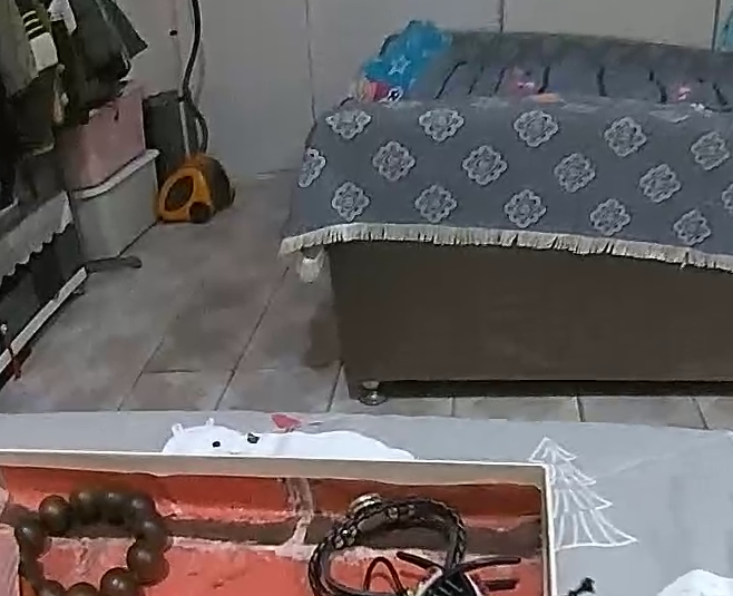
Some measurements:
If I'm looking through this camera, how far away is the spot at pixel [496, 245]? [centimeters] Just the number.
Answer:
143
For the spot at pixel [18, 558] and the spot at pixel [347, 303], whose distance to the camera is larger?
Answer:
spot at pixel [347, 303]
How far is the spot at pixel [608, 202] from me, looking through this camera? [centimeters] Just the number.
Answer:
135
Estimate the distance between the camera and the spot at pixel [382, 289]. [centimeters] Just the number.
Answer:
153
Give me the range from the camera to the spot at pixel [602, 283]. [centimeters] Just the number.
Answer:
143
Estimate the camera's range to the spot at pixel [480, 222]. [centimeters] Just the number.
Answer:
141
